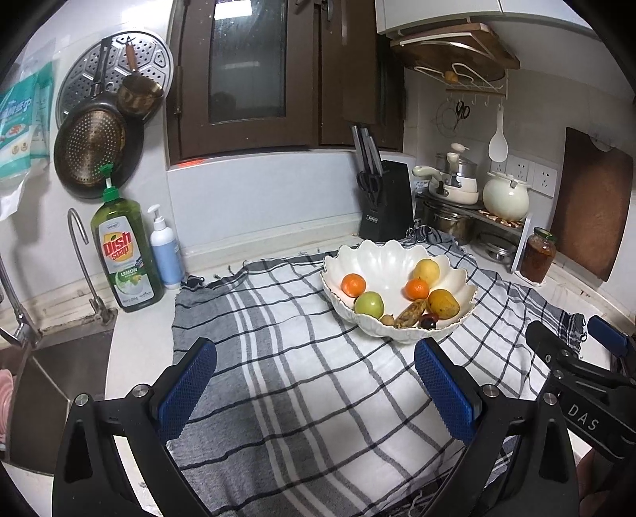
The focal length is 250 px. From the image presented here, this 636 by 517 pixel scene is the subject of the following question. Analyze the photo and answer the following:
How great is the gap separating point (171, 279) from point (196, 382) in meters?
0.466

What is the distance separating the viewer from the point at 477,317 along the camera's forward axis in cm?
39.8

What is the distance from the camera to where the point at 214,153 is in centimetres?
50.7

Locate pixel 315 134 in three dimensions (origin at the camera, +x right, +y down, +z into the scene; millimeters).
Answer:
(1, -386, 620)

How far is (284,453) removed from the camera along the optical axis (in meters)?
0.211

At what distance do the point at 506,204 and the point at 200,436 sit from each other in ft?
2.745

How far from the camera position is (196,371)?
8.5 cm

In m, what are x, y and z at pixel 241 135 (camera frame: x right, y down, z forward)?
(-0.178, -0.325, 0.507)

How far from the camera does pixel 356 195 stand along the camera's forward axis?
0.706 meters

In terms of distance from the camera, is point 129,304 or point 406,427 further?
point 129,304

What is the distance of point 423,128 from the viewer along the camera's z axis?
2.311ft

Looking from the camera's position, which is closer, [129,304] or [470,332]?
[470,332]

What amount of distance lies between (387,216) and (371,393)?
1.592 feet

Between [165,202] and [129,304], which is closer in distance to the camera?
[129,304]

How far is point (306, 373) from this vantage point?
0.314m

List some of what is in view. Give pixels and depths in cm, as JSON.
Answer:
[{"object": "bowl", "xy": [382, 257], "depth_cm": 52.1}, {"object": "cloth", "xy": [302, 382], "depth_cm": 30.1}, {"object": "brown banana", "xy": [410, 312], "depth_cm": 37.0}]

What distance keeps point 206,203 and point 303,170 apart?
0.253 m

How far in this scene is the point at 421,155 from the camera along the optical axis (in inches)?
29.77
